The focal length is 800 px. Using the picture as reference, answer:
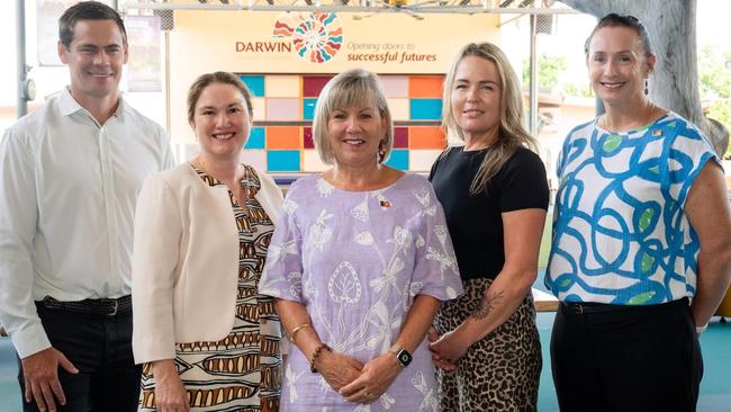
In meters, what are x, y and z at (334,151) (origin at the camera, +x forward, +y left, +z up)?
(2.33, 0.09, 0.16)

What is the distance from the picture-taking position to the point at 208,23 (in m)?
15.0

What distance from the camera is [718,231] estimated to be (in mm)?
2418

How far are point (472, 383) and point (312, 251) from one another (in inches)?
25.1

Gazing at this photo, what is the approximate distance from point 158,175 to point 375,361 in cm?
84

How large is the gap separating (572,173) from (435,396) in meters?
0.86

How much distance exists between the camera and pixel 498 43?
15.9 metres

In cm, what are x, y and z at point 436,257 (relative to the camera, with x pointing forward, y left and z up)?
(227, -20, -14)

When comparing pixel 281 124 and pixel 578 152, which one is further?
pixel 281 124

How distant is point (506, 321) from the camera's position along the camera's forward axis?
239 cm

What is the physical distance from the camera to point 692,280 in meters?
2.45

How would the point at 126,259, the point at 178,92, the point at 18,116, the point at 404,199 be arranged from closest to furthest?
the point at 404,199 < the point at 126,259 < the point at 18,116 < the point at 178,92

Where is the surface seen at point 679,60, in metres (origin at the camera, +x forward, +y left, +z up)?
(3.64, -1.43, 0.66)

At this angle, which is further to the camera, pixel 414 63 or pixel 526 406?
pixel 414 63

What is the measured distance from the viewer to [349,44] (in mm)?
15438

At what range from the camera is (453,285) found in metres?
2.26

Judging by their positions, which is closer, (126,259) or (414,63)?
(126,259)

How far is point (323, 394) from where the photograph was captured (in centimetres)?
221

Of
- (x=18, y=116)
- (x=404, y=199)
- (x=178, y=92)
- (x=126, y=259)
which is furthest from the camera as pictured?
(x=178, y=92)

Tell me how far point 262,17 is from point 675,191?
44.3 ft

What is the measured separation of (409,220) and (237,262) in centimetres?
52

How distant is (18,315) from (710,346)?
20.2 ft

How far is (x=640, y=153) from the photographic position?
2420mm
